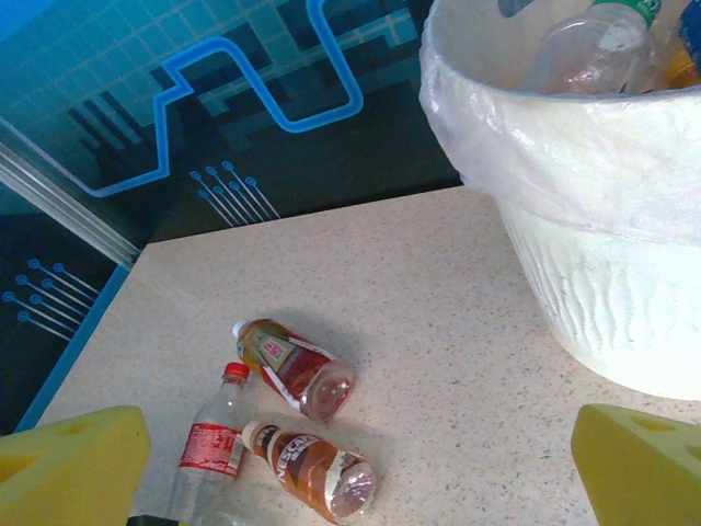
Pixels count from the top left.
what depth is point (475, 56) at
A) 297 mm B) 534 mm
A)
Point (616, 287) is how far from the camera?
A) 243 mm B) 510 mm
A)
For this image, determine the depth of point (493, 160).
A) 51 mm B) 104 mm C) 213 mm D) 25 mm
C)
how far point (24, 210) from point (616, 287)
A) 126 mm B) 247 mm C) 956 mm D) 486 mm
C)
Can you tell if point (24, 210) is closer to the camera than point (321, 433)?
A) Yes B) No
B)
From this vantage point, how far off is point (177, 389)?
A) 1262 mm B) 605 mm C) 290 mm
B)
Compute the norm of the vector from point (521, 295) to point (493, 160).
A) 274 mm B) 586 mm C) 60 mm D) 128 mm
A)
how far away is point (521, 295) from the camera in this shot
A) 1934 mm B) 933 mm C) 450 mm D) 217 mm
C)
